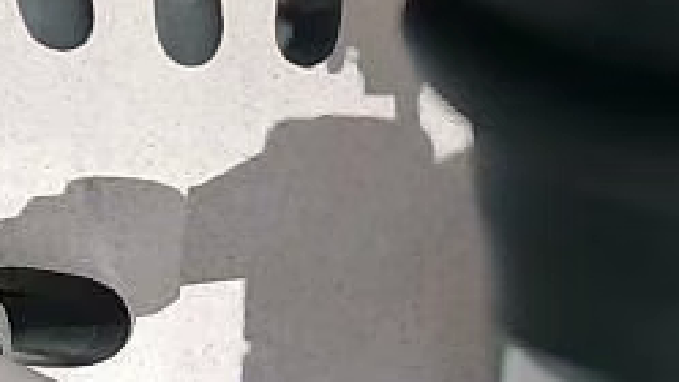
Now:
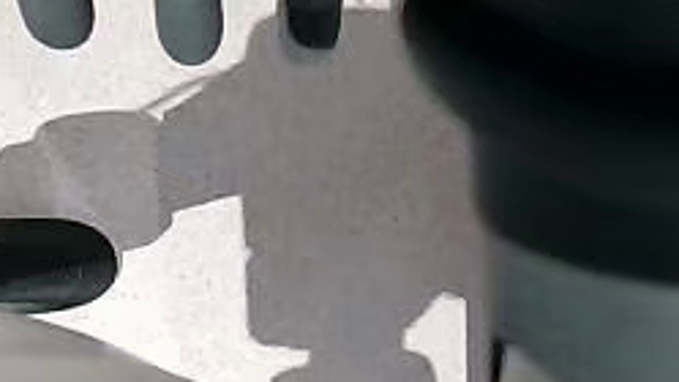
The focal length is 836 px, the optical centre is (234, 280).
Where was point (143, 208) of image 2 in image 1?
[162, 279]
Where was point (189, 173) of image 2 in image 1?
[213, 253]
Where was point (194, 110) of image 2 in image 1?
[228, 195]
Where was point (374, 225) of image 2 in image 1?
[382, 333]
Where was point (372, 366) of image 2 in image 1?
out of view
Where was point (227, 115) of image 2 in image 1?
[258, 205]
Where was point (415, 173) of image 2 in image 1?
[429, 290]
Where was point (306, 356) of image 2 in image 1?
out of view
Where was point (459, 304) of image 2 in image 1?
out of view
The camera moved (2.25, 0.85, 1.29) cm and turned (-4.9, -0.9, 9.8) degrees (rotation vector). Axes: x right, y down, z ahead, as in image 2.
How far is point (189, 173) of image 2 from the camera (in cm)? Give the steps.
In image 1: (213, 253)
Lens distortion: small
With the camera's turn undone = (213, 253) rotated by (4.9, 0.9, -9.8) degrees = (216, 184)
Parallax in x = 216 - 189 = 27 px
Pixels from centre = 216 - 234 = -18 px
Depth = (focal length × move right - pixels from centre × move ahead) / parallax = (836 × 2.25 - (-18) × 1.29) / 27 = (1881 - (-23.22)) / 27 = 1904.22 / 27 = 70.5 cm
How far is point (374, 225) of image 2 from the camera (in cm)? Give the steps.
In image 1: (382, 333)
Lens distortion: small
With the camera's turn undone = (382, 333) rotated by (4.9, 0.9, -9.8) degrees = (396, 235)
Parallax in x = 396 - 374 = 22 px
Pixels from centre = 396 - 234 = 162 px
Depth = (focal length × move right - pixels from centre × move ahead) / parallax = (836 × 2.25 - 162 × 1.29) / 22 = (1881 - 208.98) / 22 = 1672.02 / 22 = 76.0 cm
